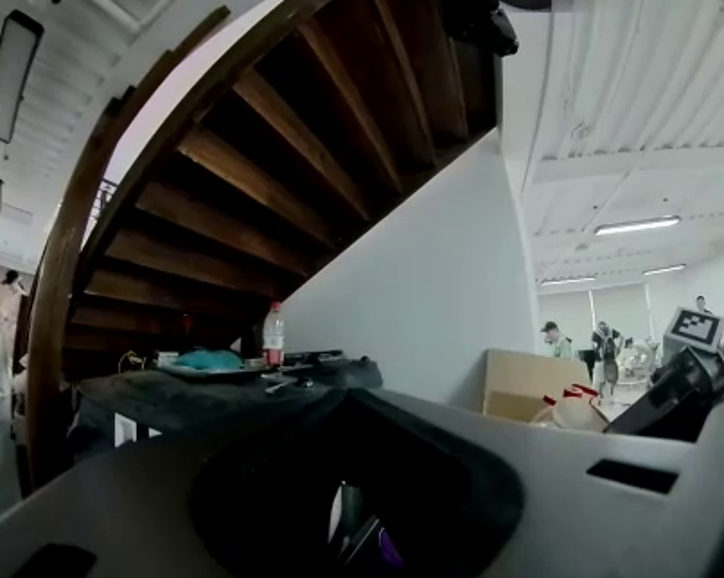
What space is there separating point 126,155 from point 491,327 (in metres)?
2.106

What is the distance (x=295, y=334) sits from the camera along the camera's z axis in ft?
5.871

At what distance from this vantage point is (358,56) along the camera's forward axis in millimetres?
809

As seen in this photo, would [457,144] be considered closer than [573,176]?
Yes

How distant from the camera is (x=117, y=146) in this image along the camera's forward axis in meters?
0.890

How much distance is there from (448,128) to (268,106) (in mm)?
1071

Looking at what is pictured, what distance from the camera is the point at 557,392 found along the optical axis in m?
1.174

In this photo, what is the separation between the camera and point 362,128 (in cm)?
102.8

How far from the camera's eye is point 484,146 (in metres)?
1.557

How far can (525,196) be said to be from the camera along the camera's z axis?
83.52 inches

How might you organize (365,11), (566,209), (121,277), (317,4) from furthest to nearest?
1. (566,209)
2. (121,277)
3. (365,11)
4. (317,4)

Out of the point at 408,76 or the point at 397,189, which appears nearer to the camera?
the point at 408,76

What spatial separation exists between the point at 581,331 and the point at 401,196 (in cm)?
581.8

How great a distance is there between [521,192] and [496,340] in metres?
1.386

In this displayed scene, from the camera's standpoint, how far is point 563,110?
134.3 cm

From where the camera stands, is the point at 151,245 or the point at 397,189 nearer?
the point at 151,245

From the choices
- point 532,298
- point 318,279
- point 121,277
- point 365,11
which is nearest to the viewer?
point 365,11

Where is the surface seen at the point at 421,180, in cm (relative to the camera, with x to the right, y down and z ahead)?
(37.5, -66.9, 158.3)

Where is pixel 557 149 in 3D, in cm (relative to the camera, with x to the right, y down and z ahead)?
(159.8, -107.2, 175.8)

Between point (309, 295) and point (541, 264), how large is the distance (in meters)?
4.724

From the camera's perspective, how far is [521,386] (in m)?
1.228

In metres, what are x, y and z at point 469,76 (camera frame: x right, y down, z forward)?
(0.584, -1.092, 1.118)

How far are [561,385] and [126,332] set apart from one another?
241.2 cm
